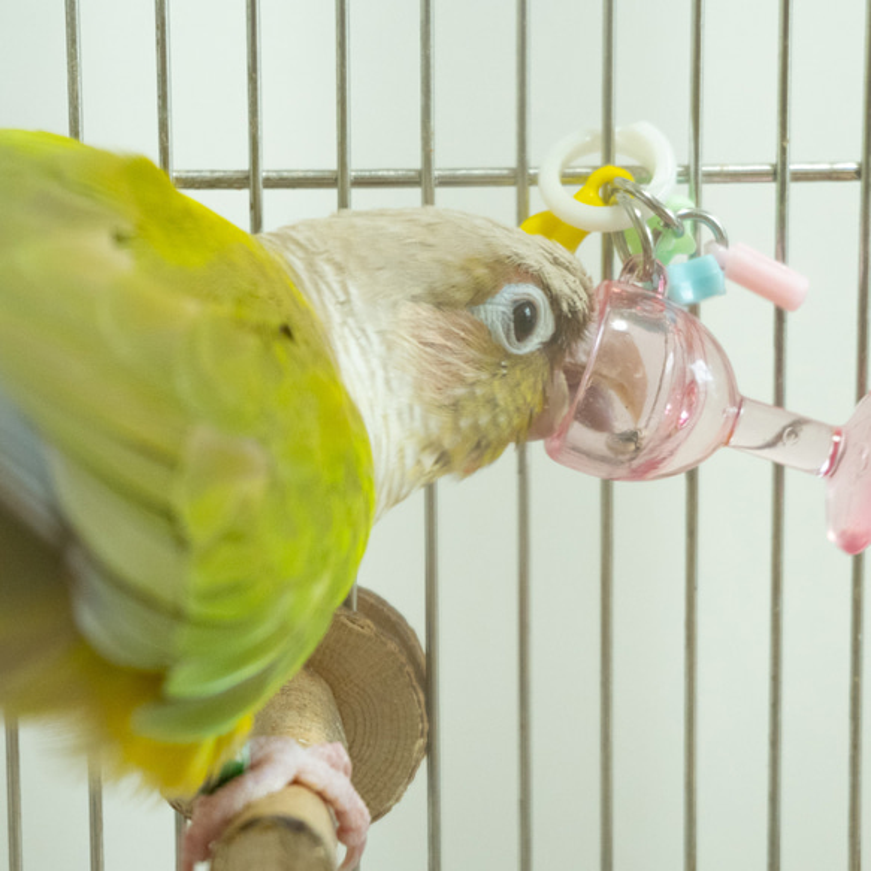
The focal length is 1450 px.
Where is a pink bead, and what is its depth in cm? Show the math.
Position in the image: (761, 274)
Edge pixels: (707, 245), (804, 298)
Apparent size = sqrt((804 - 707)**2 + (298 - 245)**2) = 111 px
Actual size ~ 1.7 cm
Distance = focal length * actual size / apparent size = 1450 * 1.7 / 111 = 22.2 cm
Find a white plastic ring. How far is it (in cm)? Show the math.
Position in the image: (592, 144)
Edge pixels: (544, 199), (671, 148)
Apparent size = sqrt((671 - 544)**2 + (199 - 148)**2) = 137 px
Actual size ~ 2.0 cm
Distance = focal length * actual size / apparent size = 1450 * 2.0 / 137 = 21.2 cm
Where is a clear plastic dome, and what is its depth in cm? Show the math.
Position in the image: (647, 392)
Edge pixels: (617, 480), (677, 307)
Apparent size = sqrt((677 - 617)**2 + (480 - 307)**2) = 183 px
Actual size ~ 2.5 cm
Distance = focal length * actual size / apparent size = 1450 * 2.5 / 183 = 19.8 cm
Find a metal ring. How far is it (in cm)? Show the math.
Position in the image: (640, 230)
Edge pixels: (623, 191), (652, 275)
Apparent size = sqrt((652 - 623)**2 + (275 - 191)**2) = 89 px
Actual size ~ 1.2 cm
Distance = focal length * actual size / apparent size = 1450 * 1.2 / 89 = 19.6 cm
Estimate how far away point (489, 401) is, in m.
0.194
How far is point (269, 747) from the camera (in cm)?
19.1
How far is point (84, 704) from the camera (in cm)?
15.7
